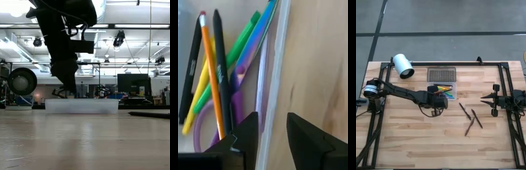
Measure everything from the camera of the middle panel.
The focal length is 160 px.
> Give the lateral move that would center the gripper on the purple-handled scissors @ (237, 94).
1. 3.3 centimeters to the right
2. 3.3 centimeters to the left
2.
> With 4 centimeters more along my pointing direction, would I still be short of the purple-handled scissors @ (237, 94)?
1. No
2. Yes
2.
